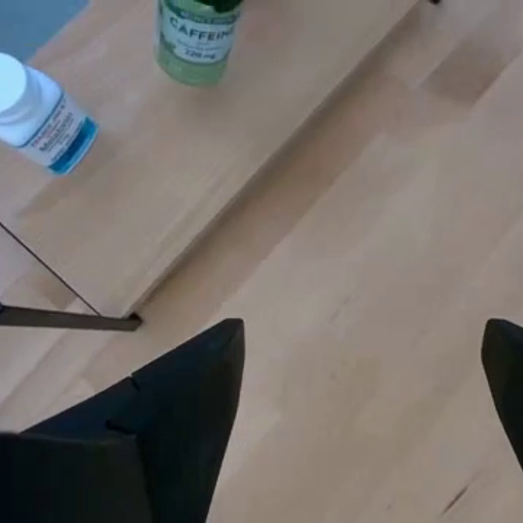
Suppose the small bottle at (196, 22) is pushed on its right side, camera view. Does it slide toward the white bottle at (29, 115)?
yes

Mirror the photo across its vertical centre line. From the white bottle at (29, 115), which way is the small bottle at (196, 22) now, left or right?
left

